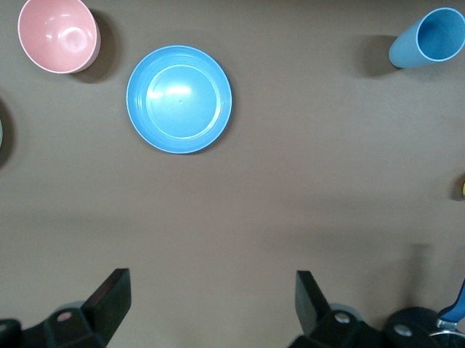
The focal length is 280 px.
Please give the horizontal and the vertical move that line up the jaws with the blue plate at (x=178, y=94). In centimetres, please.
9.4 cm to the left, then 17.1 cm up
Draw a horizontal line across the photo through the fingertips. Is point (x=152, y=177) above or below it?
above
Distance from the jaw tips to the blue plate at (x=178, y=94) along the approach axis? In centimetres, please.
40.3 cm
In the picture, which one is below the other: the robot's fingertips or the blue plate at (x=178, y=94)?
the robot's fingertips
